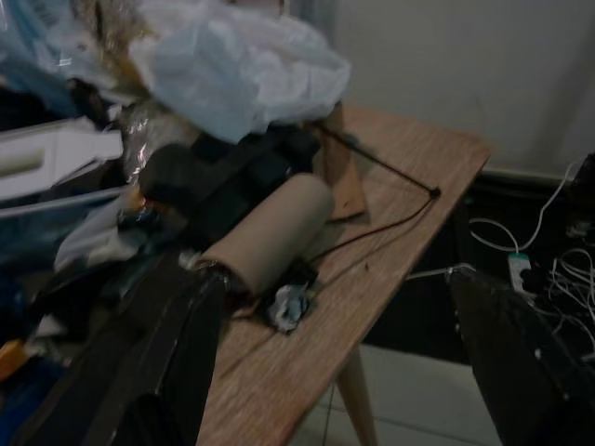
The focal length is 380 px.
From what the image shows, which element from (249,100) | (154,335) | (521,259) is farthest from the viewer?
(521,259)

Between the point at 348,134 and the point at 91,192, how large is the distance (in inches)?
9.19

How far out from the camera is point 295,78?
28.6 centimetres

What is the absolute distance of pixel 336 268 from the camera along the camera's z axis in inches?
9.50

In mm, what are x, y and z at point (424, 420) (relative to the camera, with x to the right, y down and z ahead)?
(263, 425, 821)

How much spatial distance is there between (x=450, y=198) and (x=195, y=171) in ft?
0.607

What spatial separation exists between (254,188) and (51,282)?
0.120 m

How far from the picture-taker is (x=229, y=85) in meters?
0.237

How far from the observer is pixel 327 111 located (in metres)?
0.303

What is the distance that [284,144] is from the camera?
26.5cm

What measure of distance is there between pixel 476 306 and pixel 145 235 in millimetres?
174

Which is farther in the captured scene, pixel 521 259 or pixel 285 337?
pixel 521 259

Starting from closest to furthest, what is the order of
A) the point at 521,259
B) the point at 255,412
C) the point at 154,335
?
the point at 154,335, the point at 255,412, the point at 521,259

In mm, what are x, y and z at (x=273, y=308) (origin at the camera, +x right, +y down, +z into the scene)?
(-16, 46, 207)

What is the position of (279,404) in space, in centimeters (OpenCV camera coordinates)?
(-1.1, 8.3, 17.5)

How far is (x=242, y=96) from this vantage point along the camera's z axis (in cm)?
24.4

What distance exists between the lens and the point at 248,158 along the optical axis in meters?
0.240

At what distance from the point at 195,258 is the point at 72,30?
0.199 meters

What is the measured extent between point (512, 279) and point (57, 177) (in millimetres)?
1170

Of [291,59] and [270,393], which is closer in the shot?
[270,393]

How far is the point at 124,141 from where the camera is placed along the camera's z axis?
0.778ft

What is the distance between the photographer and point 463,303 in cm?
10.1
